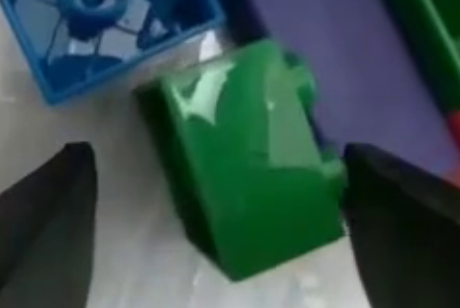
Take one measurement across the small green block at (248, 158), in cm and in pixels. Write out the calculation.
True size ≈ 3.2 cm
Opposite edges: (214, 61), (285, 260)
Size in the image = √((285 − 214)² + (260 − 61)²) = 211 px
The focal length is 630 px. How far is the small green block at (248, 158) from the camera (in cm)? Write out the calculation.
Distance from the camera = focal length × true size / size in the image = 630 × 3.2 / 211 = 9.6 cm
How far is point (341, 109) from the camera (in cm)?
11.4
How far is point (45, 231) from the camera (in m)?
0.075
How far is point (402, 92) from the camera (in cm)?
11.7
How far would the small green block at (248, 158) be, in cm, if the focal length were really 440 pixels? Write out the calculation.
Distance from the camera = focal length × true size / size in the image = 440 × 3.2 / 211 = 6.7 cm
